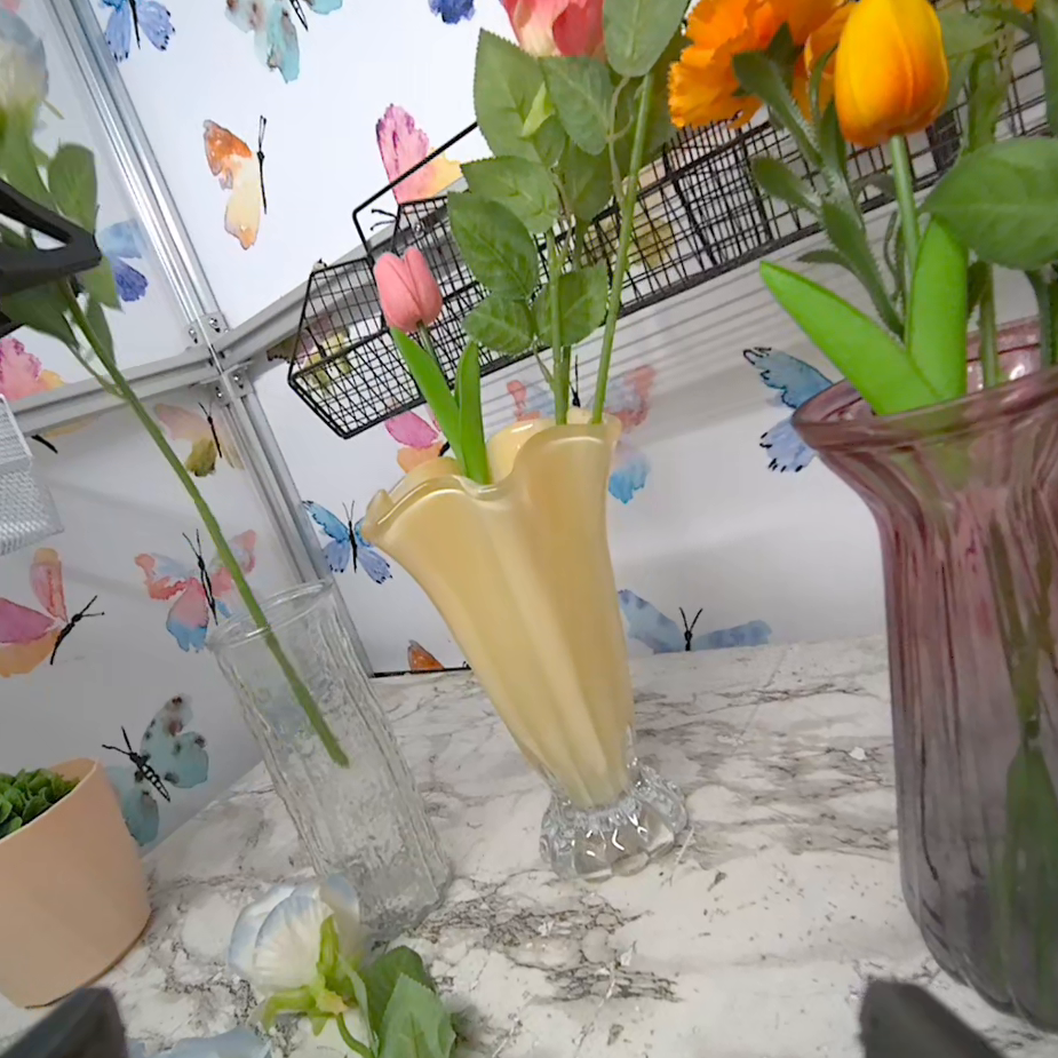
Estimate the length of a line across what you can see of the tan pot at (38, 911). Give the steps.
Real span ≈ 11.3 cm
Opposite edges: (9, 836), (108, 968)
Span in the image = √((108 − 9)² + (968 − 836)²) = 165 px
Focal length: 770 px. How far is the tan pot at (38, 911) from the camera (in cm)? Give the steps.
Depth = focal length × real span ÷ span in the image = 770 × 11.3 ÷ 165 = 52.7 cm
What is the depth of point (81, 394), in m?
0.75
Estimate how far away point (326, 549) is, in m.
0.93
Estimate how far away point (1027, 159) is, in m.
0.22
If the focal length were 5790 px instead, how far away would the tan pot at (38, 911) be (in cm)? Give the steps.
Depth = focal length × real span ÷ span in the image = 5790 × 11.3 ÷ 165 = 396.5 cm
